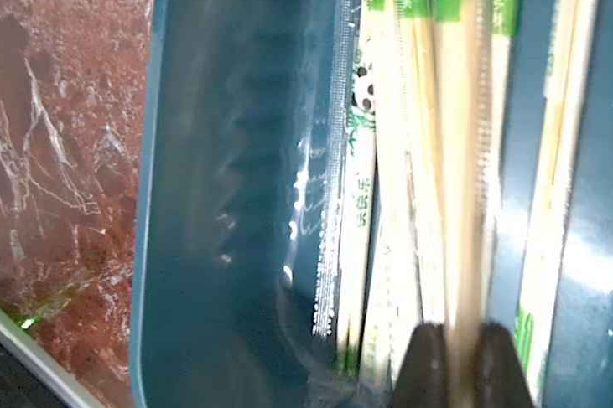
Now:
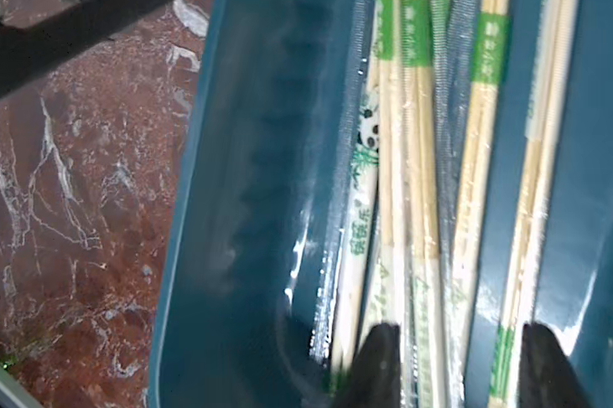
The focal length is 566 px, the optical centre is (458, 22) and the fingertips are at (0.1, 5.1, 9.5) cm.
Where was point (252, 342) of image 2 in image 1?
[253, 316]
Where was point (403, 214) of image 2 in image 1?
[406, 187]
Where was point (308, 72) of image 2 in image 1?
[292, 25]
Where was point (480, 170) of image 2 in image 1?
[492, 136]
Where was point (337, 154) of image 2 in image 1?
[330, 117]
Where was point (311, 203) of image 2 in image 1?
[306, 170]
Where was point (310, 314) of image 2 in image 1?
[311, 289]
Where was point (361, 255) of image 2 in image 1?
[362, 228]
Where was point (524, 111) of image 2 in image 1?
[542, 67]
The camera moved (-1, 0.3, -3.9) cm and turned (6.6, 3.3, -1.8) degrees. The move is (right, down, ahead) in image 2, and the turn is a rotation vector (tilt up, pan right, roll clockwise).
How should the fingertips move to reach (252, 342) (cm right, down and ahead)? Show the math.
Match in image 1: (253, 316)
Lens distortion: small
With the camera's turn undone = (253, 316) rotated by (-6.6, -3.3, 1.8) degrees = (188, 405)
Parallax in x = 188 - 252 = -64 px
Pixels from centre = 188 - 458 = -270 px
Depth = (focal length * move right - pixels from centre * move ahead) / parallax = (566 * (-1) - (-270) * (-3.9)) / (-64) = (-566 - 1053) / (-64) = -1619 / (-64) = 25.3 cm
Right of the camera ~ -9.2 cm
Down from the camera ~ 13.3 cm
Offset = (right, down, depth) - fingertips = (-9.2, 13.3, 25.3) - (0.1, 5.1, 9.5) = (-9.3, 8.2, 15.8) cm
If I closed now, would that point be between the fingertips? no
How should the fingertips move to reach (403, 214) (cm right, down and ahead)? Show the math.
Match in image 1: (406, 187)
Lens distortion: small
With the camera's turn undone = (406, 187) rotated by (-6.6, -3.3, 1.8) degrees = (364, 260)
Parallax in y = 260 - 214 = 46 px
Pixels from centre = 260 - 22 = 238 px
Depth = (focal length * move down - pixels from centre * move ahead) / parallax = (566 * 0.3 - 238 * (-3.9)) / 46 = (169.8 - (-928.2)) / 46 = 1098 / 46 = 23.9 cm
Right of the camera ~ -2.3 cm
Down from the camera ~ 7.6 cm
Offset = (right, down, depth) - fingertips = (-2.3, 7.6, 23.9) - (0.1, 5.1, 9.5) = (-2.4, 2.5, 14.4) cm
If I closed now, would that point be between the fingertips? no
